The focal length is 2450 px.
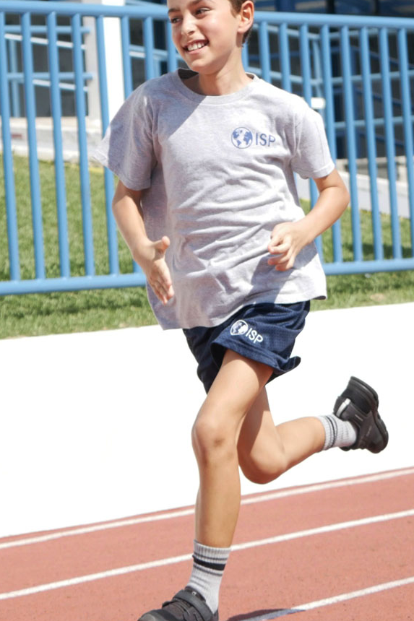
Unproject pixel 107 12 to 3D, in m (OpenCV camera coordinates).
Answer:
(-0.56, -1.68, 13.80)

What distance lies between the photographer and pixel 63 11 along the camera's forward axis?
13.5m

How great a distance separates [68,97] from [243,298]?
30.7 m

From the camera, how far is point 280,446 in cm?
767

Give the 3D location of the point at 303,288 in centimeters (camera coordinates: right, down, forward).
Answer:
(28, -6, 709)

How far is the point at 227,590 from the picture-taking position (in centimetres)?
851

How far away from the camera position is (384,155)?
28420 mm

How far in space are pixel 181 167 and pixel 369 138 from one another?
909cm

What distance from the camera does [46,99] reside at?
3715cm

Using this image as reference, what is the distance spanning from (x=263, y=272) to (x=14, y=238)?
6.05 meters

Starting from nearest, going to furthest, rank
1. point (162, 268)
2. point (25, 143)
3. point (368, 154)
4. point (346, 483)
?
point (162, 268) → point (346, 483) → point (368, 154) → point (25, 143)

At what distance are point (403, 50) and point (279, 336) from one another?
9425mm

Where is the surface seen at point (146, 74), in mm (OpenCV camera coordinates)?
(-348, -1355, 14026)

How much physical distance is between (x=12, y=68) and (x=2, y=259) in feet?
40.6

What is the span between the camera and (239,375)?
6.78 m

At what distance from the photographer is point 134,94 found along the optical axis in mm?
7236

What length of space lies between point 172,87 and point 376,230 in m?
8.65

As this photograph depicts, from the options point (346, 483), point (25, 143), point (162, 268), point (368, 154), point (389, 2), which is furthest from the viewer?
point (389, 2)

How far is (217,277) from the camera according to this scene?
6910mm

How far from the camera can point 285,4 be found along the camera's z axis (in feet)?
115

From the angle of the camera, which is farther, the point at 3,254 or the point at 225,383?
the point at 3,254

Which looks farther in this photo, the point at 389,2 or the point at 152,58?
the point at 389,2

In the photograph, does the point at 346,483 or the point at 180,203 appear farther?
the point at 346,483
